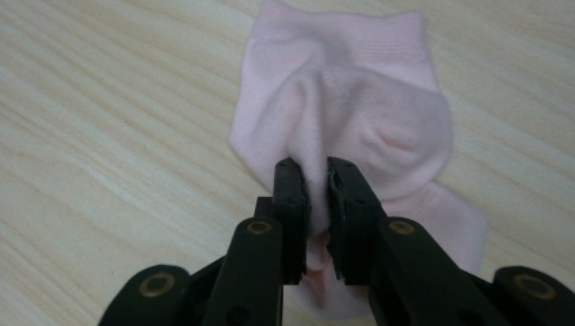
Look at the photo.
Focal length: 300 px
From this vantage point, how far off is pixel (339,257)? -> 75mm.
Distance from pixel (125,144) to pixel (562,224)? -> 172mm.
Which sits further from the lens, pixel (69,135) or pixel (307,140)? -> Pixel (69,135).
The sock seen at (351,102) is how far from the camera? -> 92mm.
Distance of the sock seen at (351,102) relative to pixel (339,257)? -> 47mm.
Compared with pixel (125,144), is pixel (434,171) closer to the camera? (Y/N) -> Y.
